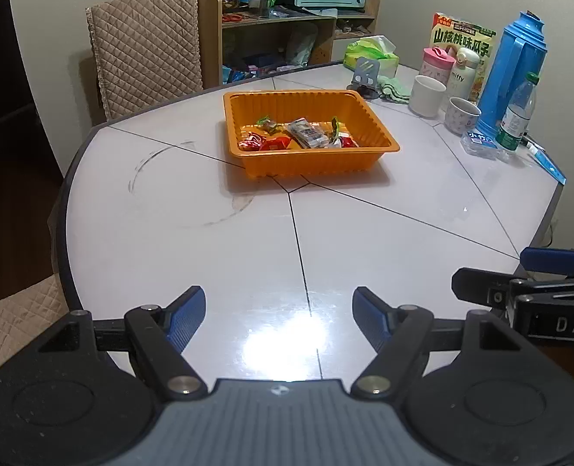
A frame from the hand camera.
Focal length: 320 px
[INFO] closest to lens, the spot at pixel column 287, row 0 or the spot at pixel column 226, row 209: spot at pixel column 226, row 209
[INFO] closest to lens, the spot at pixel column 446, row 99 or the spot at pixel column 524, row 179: spot at pixel column 524, row 179
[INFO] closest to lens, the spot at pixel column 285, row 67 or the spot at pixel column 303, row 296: spot at pixel column 303, row 296
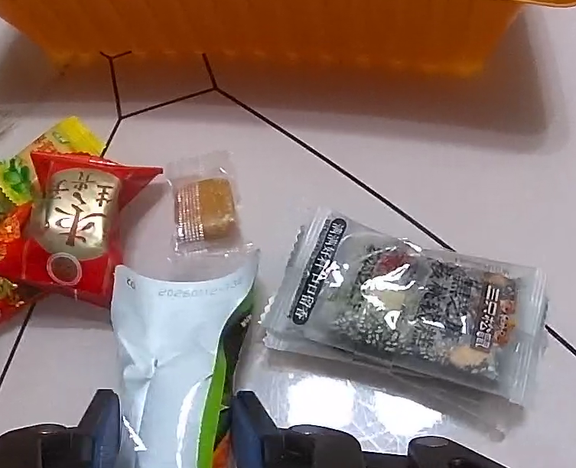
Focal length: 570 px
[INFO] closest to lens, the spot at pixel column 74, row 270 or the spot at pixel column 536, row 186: spot at pixel column 74, row 270
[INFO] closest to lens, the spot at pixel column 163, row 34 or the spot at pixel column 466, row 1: spot at pixel column 466, row 1
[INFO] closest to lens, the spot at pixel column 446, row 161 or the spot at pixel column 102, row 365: spot at pixel column 102, row 365
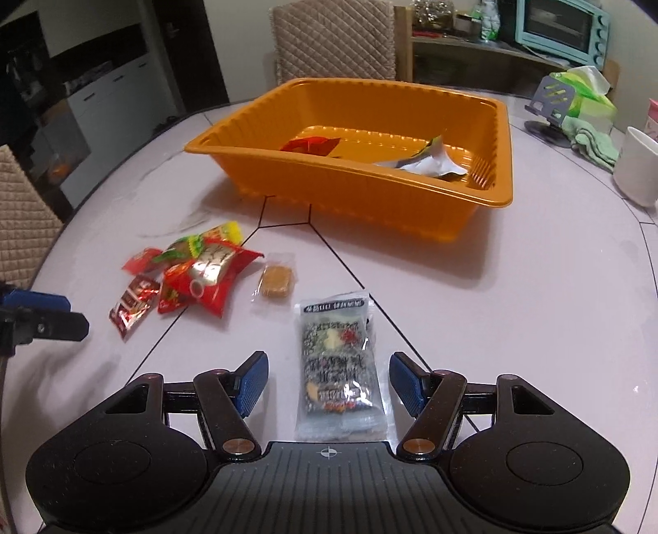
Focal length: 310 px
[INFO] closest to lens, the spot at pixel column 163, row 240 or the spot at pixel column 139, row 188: spot at pixel column 163, row 240
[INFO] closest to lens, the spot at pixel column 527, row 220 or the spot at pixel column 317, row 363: spot at pixel column 317, row 363
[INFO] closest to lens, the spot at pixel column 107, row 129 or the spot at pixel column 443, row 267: spot at pixel column 443, row 267
